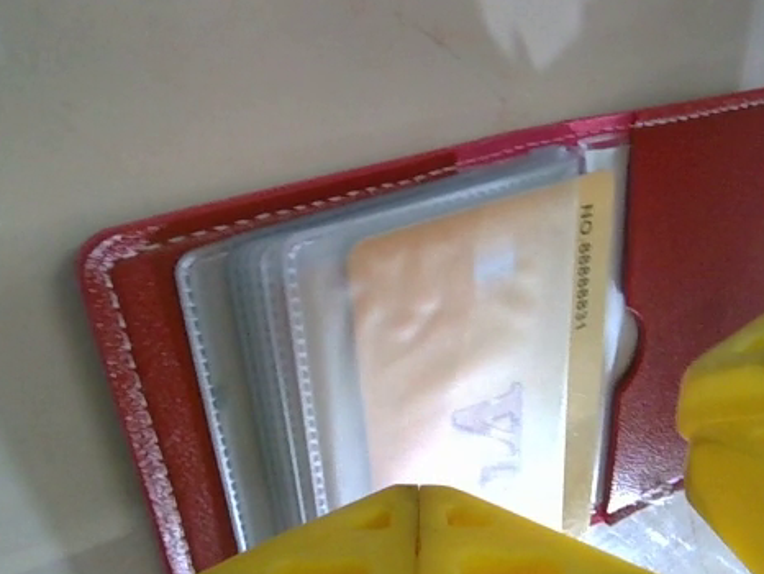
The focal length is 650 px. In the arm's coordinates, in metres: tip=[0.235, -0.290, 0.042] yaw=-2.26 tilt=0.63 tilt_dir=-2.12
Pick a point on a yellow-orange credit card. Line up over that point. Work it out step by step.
Yellow-orange credit card: pixel (476, 330)
Where the gripper would land: (374, 476)
Gap right in the picture ~ 0.020 m
Gap up in the picture ~ 0.021 m
Picture right, in the arm's axes = (cos(yaw), sin(yaw)) = (cos(-2.26), sin(-2.26)) = (-0.636, -0.772)
Picture up, in the arm's axes = (-sin(yaw), cos(yaw)) = (0.772, -0.636)
Move = gap right * picture right + gap up * picture up = 0.020 * (-0.636, -0.772) + 0.021 * (0.772, -0.636) = (0.003, -0.029) m
Goal = tip + move = (0.235, -0.290) + (0.003, -0.029) = (0.238, -0.319) m
Length of the move = sqrt(0.003**2 + (-0.029)**2) = 0.029 m
Already lined up (within 0.02 m)? 0.029 >= 0.02, so no
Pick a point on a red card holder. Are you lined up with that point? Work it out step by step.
Red card holder: pixel (720, 215)
Where the gripper would land: (374, 476)
Gap right in the picture ~ 0.094 m
Gap up in the picture ~ 0.026 m
Picture right, in the arm's axes = (cos(yaw), sin(yaw)) = (cos(-2.26), sin(-2.26)) = (-0.636, -0.772)
Picture up, in the arm's axes = (-sin(yaw), cos(yaw)) = (0.772, -0.636)
Move = gap right * picture right + gap up * picture up = 0.094 * (-0.636, -0.772) + 0.026 * (0.772, -0.636) = (-0.040, -0.089) m
Goal = tip + move = (0.235, -0.290) + (-0.040, -0.089) = (0.195, -0.379) m
Length of the move = sqrt((-0.040)**2 + (-0.089)**2) = 0.098 m
Lined up (within 0.02 m)? 0.098 >= 0.02, so no
